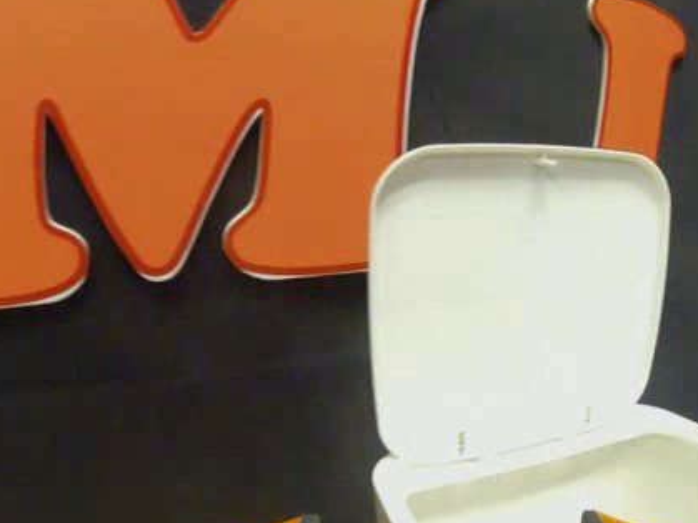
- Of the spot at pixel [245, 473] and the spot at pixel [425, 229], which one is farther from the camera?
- The spot at pixel [245, 473]
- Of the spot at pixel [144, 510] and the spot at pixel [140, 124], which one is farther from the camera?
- The spot at pixel [144, 510]
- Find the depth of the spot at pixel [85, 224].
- 11.8 inches
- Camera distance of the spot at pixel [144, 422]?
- 13.0 inches
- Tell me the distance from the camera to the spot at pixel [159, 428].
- 13.2 inches
